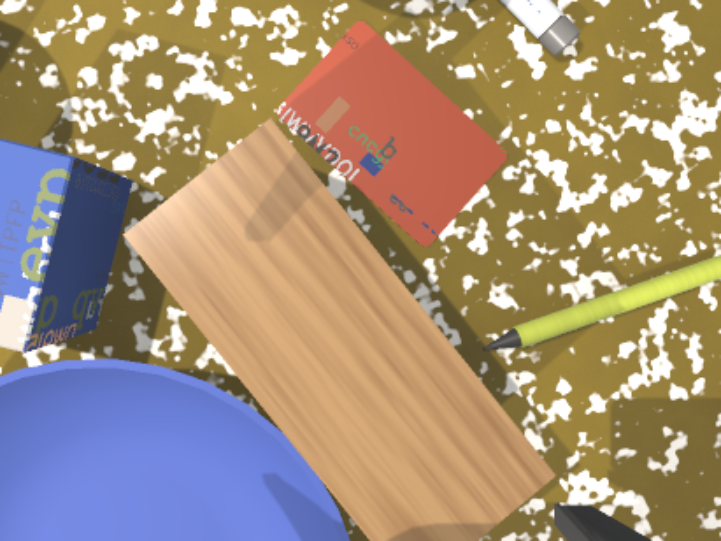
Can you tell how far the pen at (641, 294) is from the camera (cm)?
22.5cm.

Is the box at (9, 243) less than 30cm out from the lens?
Yes.

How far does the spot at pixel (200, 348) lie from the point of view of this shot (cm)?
22.1cm.

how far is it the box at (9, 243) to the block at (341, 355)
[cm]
11.0cm.

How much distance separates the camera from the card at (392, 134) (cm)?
22.4cm.

